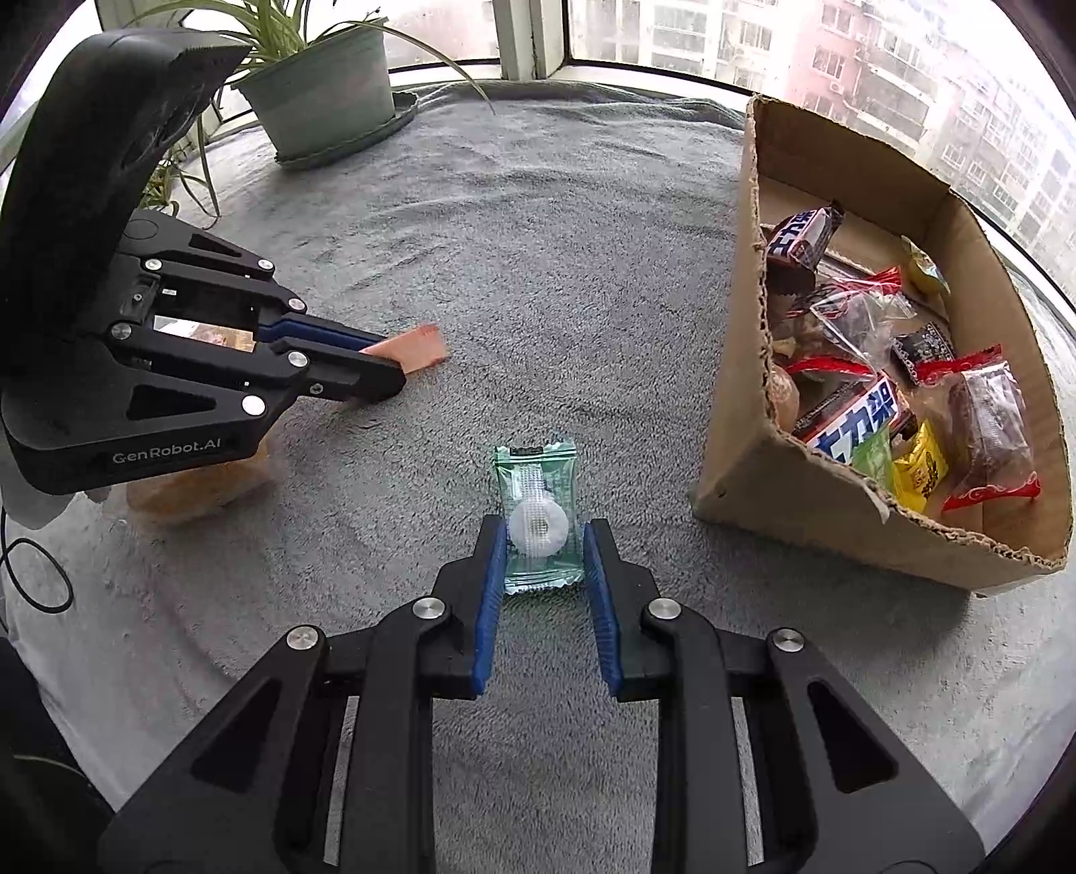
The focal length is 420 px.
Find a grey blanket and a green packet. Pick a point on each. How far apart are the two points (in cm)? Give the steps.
Grey blanket: at (562, 232), depth ≈ 19.9 cm
Green packet: at (536, 481), depth ≈ 13.3 cm
Difference in the image plane ≈ 11.9 cm
Depth difference = 19.9 - 13.3 = 6.6 cm
Straight-line distance = √(difference in the image plane² + depth difference²) = √(11.9² + 6.6²) = 13.6 cm
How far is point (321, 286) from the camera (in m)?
0.197
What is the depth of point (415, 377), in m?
0.163
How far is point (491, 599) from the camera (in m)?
0.087
